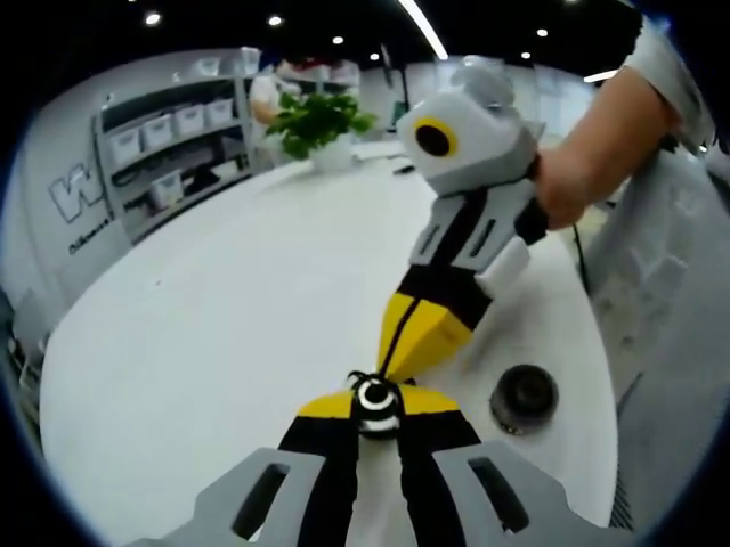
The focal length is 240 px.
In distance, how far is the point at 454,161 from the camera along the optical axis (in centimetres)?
12.5

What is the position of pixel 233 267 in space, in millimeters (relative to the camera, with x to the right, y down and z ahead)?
(-195, -18, 300)

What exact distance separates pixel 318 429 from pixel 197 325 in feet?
0.71

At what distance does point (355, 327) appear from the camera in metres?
0.19

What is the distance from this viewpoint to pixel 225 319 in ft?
0.69

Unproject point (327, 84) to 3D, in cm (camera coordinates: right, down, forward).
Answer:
(-68.2, -301.2, 279.6)

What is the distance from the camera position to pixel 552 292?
0.19 m

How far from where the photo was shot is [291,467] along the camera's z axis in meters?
0.05

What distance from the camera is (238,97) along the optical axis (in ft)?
5.07

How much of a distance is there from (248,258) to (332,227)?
0.13 m

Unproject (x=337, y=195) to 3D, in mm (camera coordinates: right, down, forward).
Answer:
(-77, -185, 502)

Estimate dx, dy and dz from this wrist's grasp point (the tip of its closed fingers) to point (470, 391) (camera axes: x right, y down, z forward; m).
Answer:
(0.058, 0.011, 0.016)

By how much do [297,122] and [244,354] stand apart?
0.70 metres

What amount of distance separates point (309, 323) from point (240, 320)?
76 millimetres

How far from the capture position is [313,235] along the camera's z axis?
1.120ft

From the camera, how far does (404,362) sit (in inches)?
4.48

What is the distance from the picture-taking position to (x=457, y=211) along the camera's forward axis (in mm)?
150

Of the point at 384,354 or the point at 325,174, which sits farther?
the point at 325,174

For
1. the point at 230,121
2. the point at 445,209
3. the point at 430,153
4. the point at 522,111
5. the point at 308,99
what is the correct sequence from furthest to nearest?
the point at 522,111 > the point at 230,121 > the point at 308,99 > the point at 445,209 > the point at 430,153

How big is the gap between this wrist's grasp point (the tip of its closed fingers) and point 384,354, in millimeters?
22

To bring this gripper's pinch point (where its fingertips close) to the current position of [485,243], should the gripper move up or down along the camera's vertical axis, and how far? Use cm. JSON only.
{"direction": "up", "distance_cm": 7.7}

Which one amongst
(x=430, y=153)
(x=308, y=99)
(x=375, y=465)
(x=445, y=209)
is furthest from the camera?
(x=308, y=99)

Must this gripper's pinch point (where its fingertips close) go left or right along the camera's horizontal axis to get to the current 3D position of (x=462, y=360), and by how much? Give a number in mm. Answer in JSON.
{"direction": "right", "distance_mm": 58}

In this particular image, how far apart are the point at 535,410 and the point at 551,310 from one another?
11.4 centimetres

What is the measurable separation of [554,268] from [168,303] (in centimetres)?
49.2

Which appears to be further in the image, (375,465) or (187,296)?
(187,296)

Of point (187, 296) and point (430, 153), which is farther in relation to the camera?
point (187, 296)
